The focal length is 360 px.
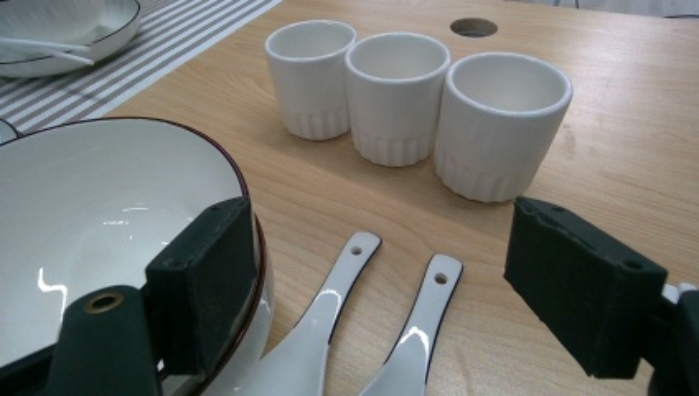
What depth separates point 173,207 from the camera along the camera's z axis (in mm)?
166

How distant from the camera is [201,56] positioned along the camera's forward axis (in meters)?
0.381

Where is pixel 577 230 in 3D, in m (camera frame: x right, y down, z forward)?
(0.048, 0.007, 0.075)

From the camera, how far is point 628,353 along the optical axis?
0.214ft

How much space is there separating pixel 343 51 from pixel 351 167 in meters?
0.075

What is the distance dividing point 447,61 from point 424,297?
0.131 m

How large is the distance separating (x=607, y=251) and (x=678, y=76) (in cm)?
34.4

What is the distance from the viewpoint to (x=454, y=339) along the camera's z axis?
169 millimetres

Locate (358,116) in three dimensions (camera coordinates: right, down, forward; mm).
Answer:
(6, -51, 226)

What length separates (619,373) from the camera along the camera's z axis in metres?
0.067

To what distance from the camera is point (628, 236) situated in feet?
0.653

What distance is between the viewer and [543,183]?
0.230m

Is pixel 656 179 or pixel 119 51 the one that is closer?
pixel 656 179

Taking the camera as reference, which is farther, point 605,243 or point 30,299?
point 30,299

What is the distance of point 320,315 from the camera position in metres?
0.168

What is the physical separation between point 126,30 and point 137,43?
0.144 ft

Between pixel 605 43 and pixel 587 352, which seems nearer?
pixel 587 352

